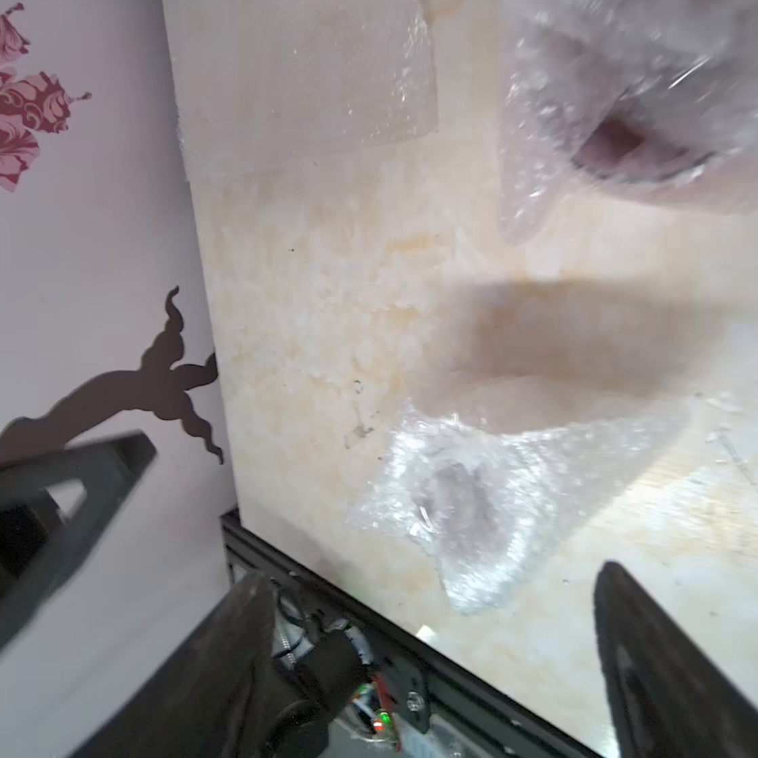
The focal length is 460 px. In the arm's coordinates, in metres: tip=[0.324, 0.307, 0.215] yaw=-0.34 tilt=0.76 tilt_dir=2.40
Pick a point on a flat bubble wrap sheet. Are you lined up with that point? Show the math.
Flat bubble wrap sheet: pixel (334, 49)
Where the gripper would land if lowered straight down: (688, 380)
Gap right in the picture ≈ -0.280 m
Gap up in the picture ≈ 0.213 m
Picture right, in the arm's axes = (cos(yaw), sin(yaw)) = (cos(-0.34), sin(-0.34)) = (0.943, -0.333)
Picture up, in the arm's axes = (-sin(yaw), cos(yaw)) = (0.333, 0.943)
Move = gap right · picture right + gap up · picture up = -0.280 · (0.943, -0.333) + 0.213 · (0.333, 0.943) = (-0.193, 0.294) m
Target = tip + move = (0.324, 0.307) + (-0.193, 0.294) = (0.131, 0.601) m
Length of the move = √((-0.193)² + 0.294²) = 0.352 m
Lined up (within 0.02 m)? 0.352 ≥ 0.02, so no
